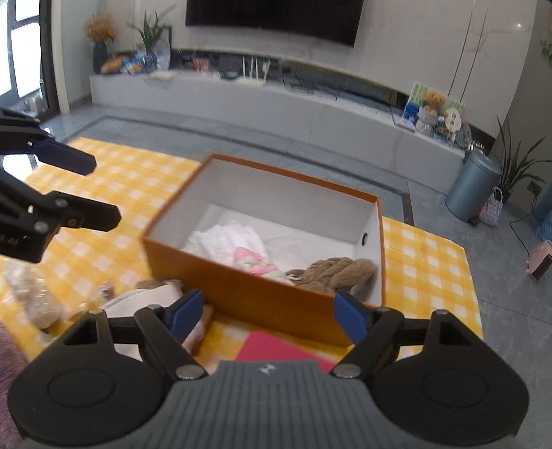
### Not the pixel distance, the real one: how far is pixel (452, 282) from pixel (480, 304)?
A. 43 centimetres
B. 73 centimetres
B. 73 centimetres

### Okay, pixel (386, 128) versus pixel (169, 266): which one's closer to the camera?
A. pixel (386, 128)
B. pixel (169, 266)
B. pixel (169, 266)

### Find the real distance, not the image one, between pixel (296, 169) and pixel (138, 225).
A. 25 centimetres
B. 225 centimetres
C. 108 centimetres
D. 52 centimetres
C. 108 centimetres

